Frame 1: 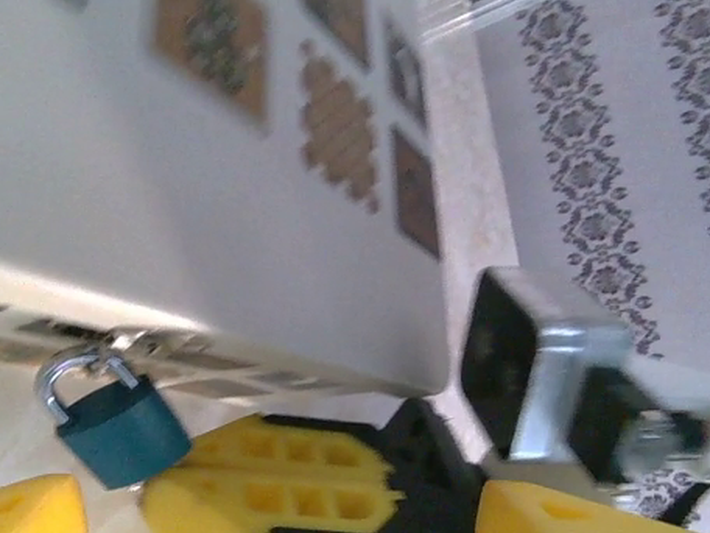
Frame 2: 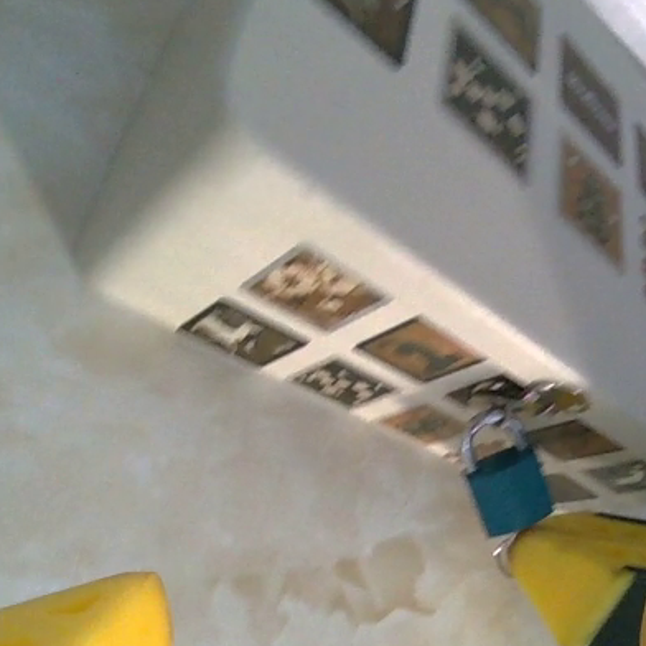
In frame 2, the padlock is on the right.
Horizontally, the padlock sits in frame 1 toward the left.
